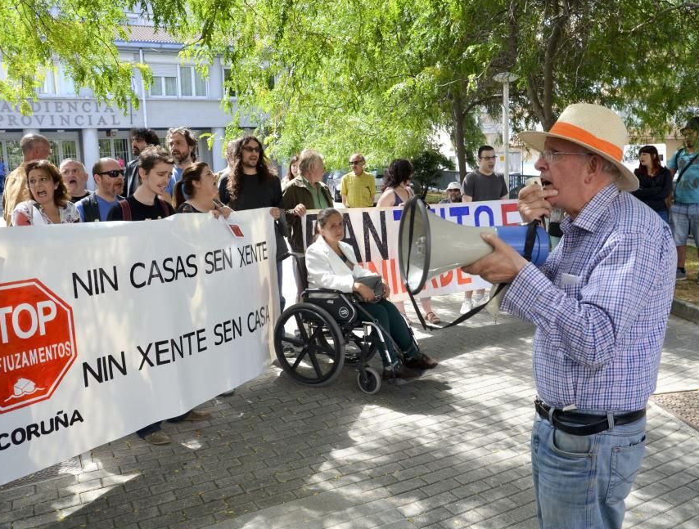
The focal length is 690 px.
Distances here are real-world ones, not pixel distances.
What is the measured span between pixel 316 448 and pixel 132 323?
1.48 m

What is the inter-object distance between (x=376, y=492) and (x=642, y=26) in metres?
7.95

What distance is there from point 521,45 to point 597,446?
8960 mm

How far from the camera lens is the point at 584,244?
2.15 meters

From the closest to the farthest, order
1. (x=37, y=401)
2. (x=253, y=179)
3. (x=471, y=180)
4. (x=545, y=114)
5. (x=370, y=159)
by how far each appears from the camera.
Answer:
(x=37, y=401) → (x=253, y=179) → (x=471, y=180) → (x=545, y=114) → (x=370, y=159)

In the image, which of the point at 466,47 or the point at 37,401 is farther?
the point at 466,47

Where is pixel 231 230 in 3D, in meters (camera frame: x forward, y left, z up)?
(5.30, 0.91, 0.26)

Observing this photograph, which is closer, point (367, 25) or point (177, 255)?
point (177, 255)

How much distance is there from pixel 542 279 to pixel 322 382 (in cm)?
397

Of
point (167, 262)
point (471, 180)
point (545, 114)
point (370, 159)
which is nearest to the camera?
point (167, 262)

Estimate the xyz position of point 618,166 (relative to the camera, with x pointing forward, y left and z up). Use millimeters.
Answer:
(2098, -818, 299)

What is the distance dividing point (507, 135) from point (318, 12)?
456cm

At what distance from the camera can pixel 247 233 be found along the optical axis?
557cm

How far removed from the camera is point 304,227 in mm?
7155

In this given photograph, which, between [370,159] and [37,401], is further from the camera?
[370,159]

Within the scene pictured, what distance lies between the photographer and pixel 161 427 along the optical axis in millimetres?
5061

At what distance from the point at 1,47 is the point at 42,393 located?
24.7ft

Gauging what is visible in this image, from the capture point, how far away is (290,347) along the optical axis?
599 cm

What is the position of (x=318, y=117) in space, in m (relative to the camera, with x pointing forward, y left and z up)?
(15.52, 0.69, 3.32)

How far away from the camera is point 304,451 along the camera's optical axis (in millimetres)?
4604

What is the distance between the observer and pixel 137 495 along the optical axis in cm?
402

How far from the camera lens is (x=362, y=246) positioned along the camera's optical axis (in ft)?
24.7

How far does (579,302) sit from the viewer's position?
189cm
